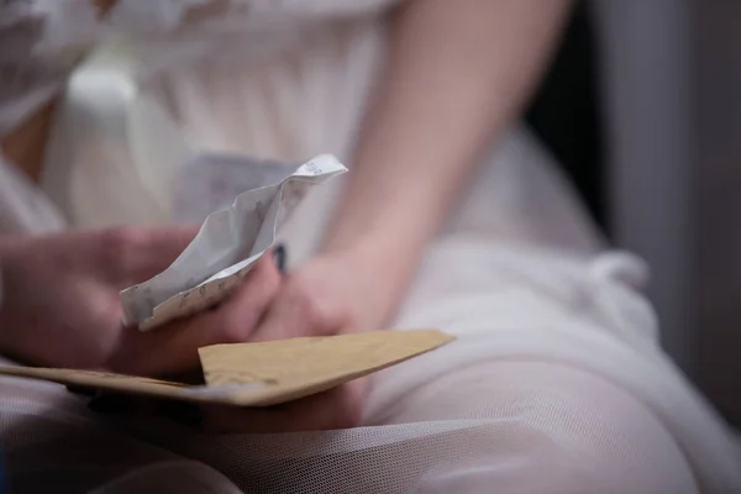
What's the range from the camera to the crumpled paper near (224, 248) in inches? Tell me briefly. The crumpled paper near (224, 248) lies at roughly 18.9 inches from the camera.
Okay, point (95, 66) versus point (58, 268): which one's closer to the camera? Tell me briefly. Out of point (95, 66) and point (58, 268), closest to the camera is point (58, 268).
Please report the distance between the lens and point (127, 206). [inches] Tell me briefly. From where the picture was taken, point (127, 206) is about 26.4 inches away.
